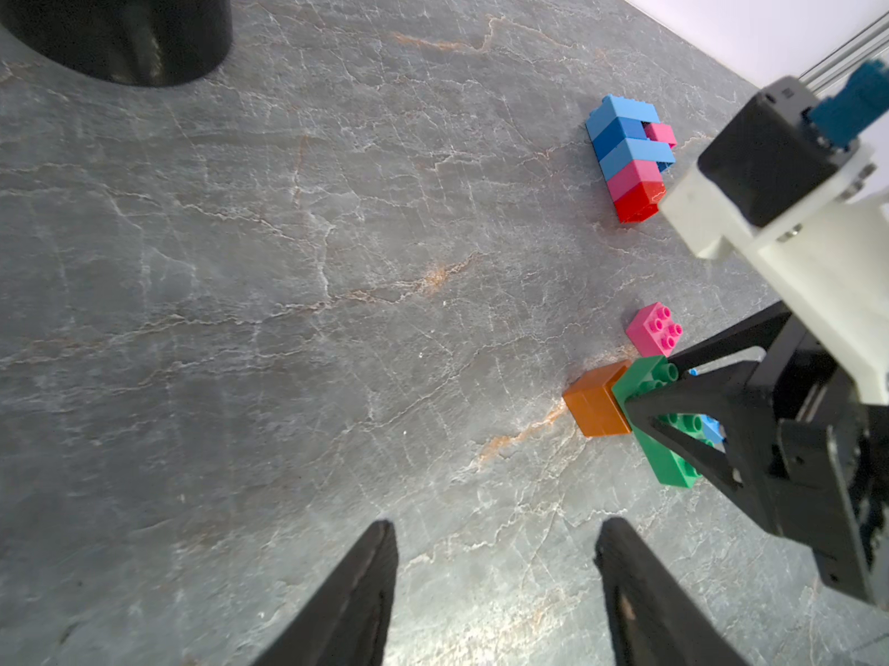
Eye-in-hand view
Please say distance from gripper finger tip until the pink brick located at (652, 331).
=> About 234 millimeters.
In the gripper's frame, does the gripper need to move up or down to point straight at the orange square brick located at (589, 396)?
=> Down.
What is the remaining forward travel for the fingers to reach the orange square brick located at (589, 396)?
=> About 126 millimeters.
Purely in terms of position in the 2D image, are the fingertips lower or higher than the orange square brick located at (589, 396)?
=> Lower.
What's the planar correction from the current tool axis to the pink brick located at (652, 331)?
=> Right: 123 millimeters, then down: 44 millimeters.
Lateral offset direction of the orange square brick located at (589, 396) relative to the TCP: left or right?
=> Right.
